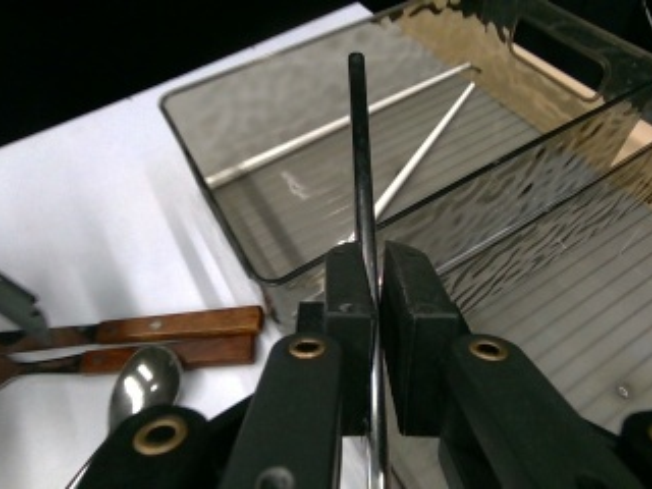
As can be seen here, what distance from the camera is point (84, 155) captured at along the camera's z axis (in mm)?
357

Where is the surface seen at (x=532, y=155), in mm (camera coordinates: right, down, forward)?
(106, -46, 227)

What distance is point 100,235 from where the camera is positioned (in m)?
0.309

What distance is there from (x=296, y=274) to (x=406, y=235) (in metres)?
0.061

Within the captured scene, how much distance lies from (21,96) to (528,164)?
50.0cm

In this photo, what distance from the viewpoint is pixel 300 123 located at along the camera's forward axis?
0.333 metres

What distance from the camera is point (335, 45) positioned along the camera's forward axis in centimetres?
30.4

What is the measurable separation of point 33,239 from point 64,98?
0.793 ft

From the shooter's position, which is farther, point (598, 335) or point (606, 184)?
point (598, 335)

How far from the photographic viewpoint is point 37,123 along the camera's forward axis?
48.1 cm

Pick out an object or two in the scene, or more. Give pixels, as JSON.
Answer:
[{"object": "metal chopstick", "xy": [359, 164]}]

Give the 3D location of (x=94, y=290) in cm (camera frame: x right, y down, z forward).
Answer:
(-14.9, 3.0, 28.4)

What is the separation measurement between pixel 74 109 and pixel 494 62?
436mm

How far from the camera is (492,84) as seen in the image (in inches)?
14.34

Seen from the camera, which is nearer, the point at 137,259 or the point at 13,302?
the point at 13,302

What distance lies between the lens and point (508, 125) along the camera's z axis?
33.6 cm

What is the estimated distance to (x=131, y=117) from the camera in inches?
14.96

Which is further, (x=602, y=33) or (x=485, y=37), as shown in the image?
(x=485, y=37)
